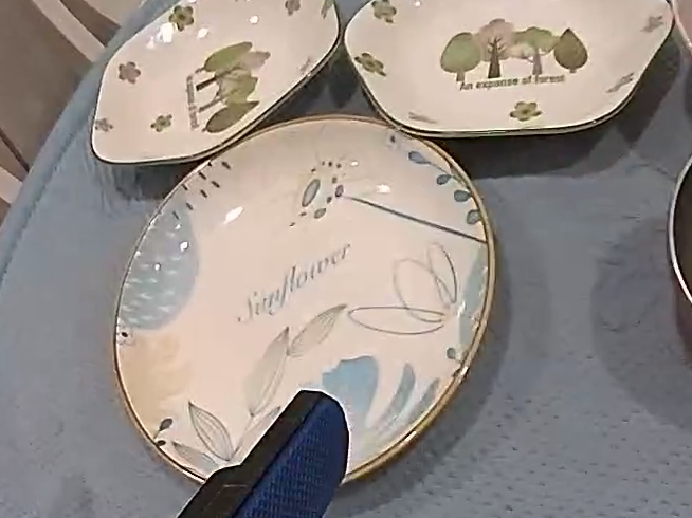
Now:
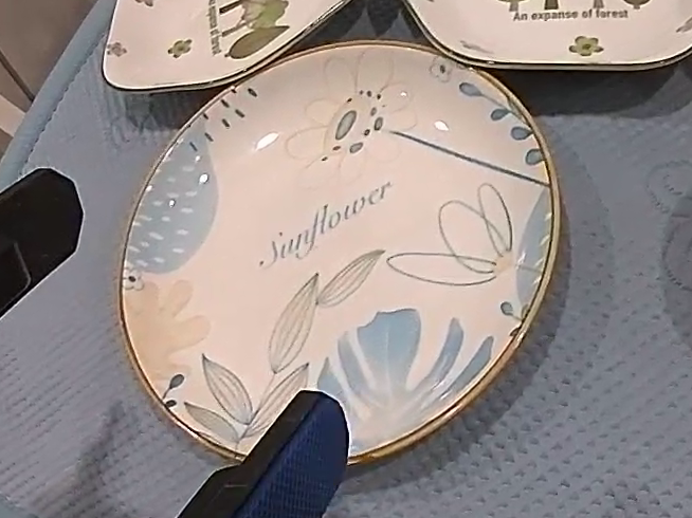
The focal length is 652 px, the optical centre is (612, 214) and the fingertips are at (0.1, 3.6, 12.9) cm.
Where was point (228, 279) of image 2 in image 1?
[209, 334]
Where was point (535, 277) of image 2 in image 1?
[474, 324]
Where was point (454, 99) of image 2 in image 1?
[404, 167]
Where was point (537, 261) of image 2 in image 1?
[476, 310]
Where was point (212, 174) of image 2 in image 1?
[192, 240]
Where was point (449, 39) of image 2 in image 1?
[398, 112]
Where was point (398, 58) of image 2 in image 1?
[354, 131]
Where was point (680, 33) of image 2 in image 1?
[611, 93]
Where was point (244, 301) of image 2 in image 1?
[224, 353]
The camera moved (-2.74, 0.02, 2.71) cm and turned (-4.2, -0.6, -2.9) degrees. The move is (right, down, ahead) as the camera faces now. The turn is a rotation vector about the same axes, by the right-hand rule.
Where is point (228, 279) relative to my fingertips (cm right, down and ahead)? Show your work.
Same point in image 1: (209, 334)
Lens distortion: too large to triangulate
Depth ~ 24.7 cm
Right of the camera ~ -16.7 cm
Down from the camera ~ 2.8 cm
Offset = (right, down, depth) - fingertips = (-16.7, 2.8, 24.7) - (0.1, 3.6, 12.9) = (-16.8, -0.8, 11.8) cm
Is that point where the fingertips would close? no
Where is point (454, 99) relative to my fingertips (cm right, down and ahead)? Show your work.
Same point in image 1: (404, 167)
Lens distortion: too large to triangulate
Depth ~ 28.5 cm
Right of the camera ~ -7.2 cm
Down from the camera ~ -5.2 cm
Offset = (right, down, depth) - fingertips = (-7.2, -5.2, 28.5) - (0.1, 3.6, 12.9) = (-7.3, -8.8, 15.6) cm
Is that point where the fingertips would close? no
